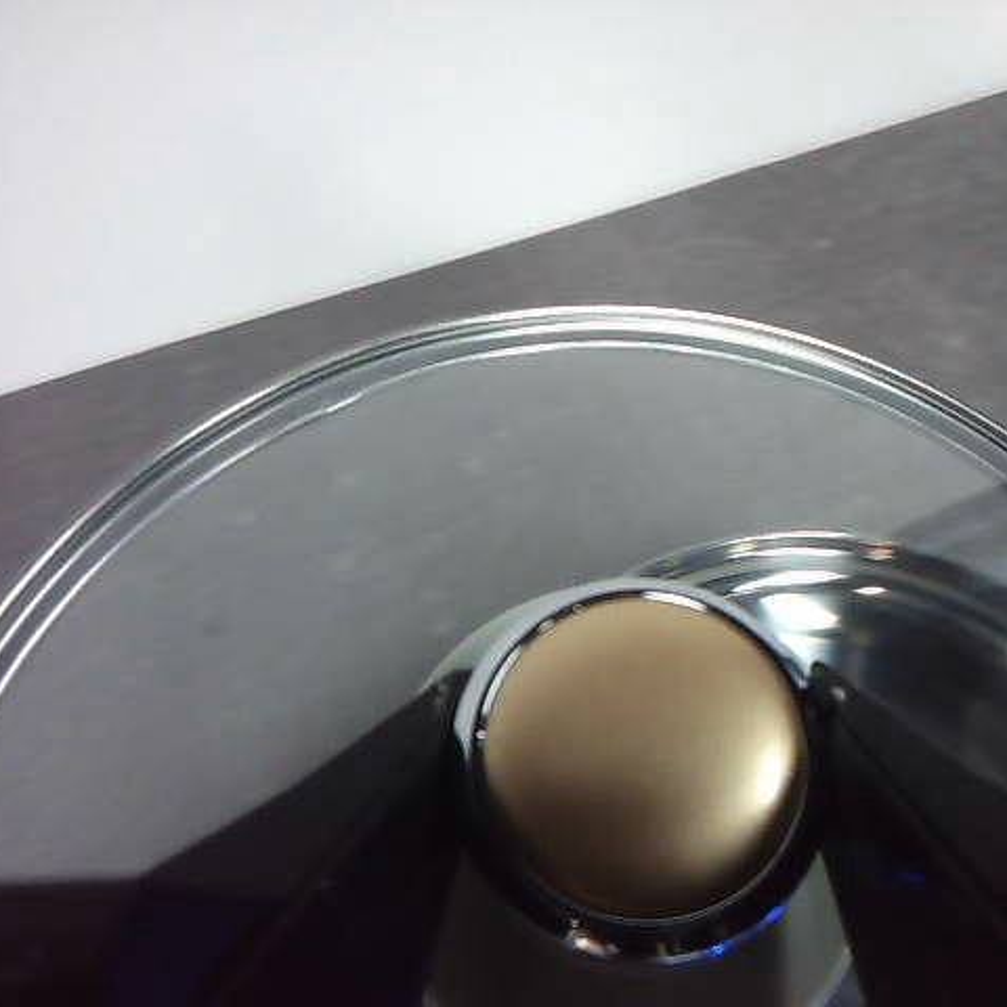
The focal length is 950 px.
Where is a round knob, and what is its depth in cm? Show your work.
Position in the image: (645, 739)
Opposite edges: (605, 601), (683, 916)
Size in pixels = √((683 - 605)² + (916 - 601)²) = 325 px
True size ≈ 3.4 cm
Distance from the camera = focal length · true size / size in pixels = 950 · 3.4 / 325 = 9.9 cm
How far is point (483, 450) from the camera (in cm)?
18.0
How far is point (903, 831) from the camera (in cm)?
9.2
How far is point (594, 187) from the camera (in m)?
0.765
